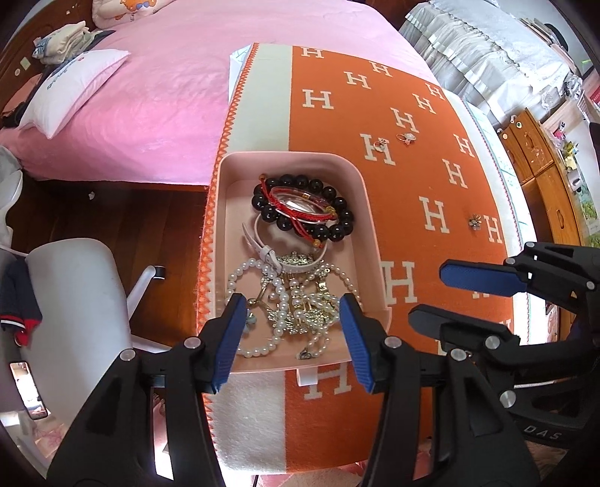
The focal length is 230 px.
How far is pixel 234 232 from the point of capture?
0.678ft

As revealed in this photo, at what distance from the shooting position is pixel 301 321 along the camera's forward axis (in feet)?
0.590

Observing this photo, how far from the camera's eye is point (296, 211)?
0.183 meters

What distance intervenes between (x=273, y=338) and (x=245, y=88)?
318 mm

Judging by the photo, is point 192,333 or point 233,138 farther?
point 192,333

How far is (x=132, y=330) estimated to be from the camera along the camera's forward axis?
70.1cm

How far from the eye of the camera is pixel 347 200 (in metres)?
0.219

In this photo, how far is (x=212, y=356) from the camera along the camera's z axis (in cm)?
7.2

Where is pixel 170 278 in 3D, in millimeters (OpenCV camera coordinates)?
(-479, 164, 795)

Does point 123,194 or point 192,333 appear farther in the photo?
point 123,194

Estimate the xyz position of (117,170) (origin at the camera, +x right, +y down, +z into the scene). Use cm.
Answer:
(-55.6, -20.9, 54.8)

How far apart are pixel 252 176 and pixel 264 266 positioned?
8.8 cm

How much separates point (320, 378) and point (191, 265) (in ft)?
2.544

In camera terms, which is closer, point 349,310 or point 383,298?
point 349,310

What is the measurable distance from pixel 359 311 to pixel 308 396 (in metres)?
0.131

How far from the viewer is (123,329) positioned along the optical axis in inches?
13.12

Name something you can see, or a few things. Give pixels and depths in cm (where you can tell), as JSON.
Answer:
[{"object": "black bead bracelet", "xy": [339, 229]}, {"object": "pink tray", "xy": [365, 211], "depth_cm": 19.0}, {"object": "white strap", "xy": [263, 249], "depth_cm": 18.3}, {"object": "red cord bracelet", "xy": [300, 214]}, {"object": "white chair", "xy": [68, 300]}, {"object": "wood floor", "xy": [113, 225], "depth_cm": 81.5}]

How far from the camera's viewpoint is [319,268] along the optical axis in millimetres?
198
